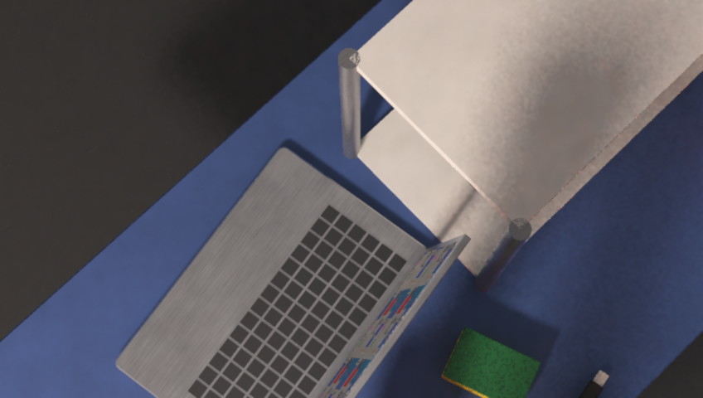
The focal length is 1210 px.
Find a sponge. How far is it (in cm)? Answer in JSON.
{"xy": [489, 367], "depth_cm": 132.6}
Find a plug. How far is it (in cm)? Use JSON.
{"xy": [594, 385], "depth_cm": 134.7}
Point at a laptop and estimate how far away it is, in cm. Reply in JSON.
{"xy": [288, 295], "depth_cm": 137.3}
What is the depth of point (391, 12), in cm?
145.7
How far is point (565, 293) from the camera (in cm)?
138.3
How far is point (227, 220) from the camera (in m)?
1.392
